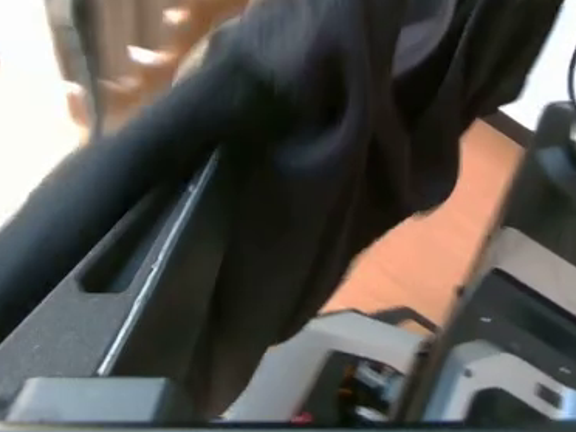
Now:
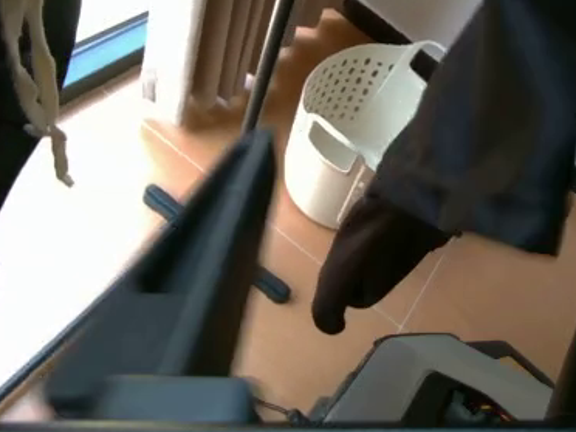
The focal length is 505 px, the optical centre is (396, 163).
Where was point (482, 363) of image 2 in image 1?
[383, 331]
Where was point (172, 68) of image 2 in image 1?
[37, 65]
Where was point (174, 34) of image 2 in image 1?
[25, 33]
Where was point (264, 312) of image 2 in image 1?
hidden
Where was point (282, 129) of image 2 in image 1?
hidden
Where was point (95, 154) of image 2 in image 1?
out of view
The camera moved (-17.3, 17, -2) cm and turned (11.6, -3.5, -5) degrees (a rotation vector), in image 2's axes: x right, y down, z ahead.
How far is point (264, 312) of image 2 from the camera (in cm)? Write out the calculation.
Same point in image 1: hidden, so can't triangulate
Depth by eye ≈ 113.1 cm
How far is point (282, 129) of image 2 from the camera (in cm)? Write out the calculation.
Same point in image 1: hidden, so can't triangulate
Depth by eye ≈ 145.2 cm
